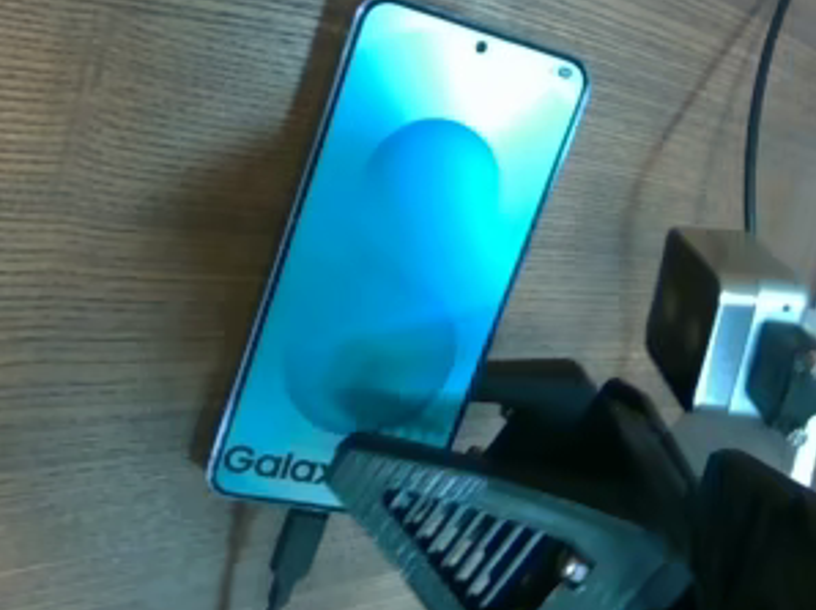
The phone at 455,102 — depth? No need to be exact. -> 23 cm
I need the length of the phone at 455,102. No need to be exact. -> 14 cm
